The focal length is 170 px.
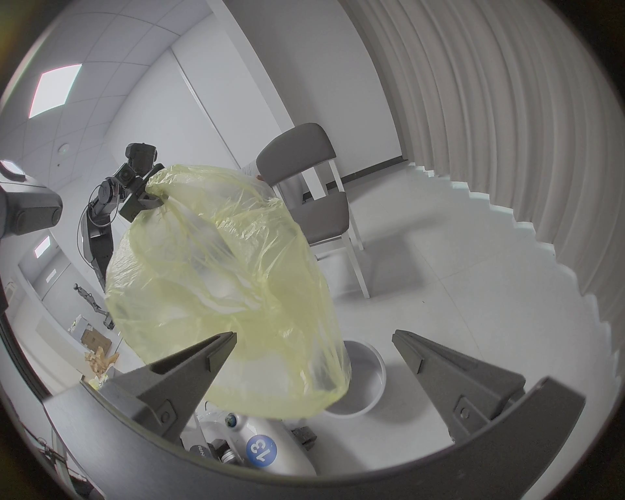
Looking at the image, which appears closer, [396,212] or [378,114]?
[396,212]

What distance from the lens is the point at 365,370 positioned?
55.0 centimetres

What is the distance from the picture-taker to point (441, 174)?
125.2 cm

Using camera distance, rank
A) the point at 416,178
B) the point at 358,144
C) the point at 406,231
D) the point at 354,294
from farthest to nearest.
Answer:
1. the point at 358,144
2. the point at 416,178
3. the point at 406,231
4. the point at 354,294

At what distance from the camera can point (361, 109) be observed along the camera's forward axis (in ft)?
5.172

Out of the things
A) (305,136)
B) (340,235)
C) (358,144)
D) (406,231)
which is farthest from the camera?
(358,144)

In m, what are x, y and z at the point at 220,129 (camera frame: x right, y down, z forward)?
(-1.168, -1.546, 1.687)

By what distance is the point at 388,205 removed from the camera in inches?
52.57

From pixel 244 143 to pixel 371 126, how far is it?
159.0 cm

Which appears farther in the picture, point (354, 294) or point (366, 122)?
point (366, 122)

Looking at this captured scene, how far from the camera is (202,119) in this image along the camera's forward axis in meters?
1.588

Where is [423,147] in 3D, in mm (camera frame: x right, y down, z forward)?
(1092, -1006, 1304)

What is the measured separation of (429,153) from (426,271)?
130.2 centimetres

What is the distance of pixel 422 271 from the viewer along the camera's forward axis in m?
0.765

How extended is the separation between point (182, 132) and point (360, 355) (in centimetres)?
300.6

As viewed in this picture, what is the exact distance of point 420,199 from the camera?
47.35 inches

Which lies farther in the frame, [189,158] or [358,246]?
[189,158]

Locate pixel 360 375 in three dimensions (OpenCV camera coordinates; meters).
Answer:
(0.188, 0.482, 0.548)

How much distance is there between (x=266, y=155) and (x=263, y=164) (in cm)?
4.9

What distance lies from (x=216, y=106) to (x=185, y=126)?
1.802 feet

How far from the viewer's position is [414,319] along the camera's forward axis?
0.622 metres

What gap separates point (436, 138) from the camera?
1067 mm

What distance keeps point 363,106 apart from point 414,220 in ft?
5.098
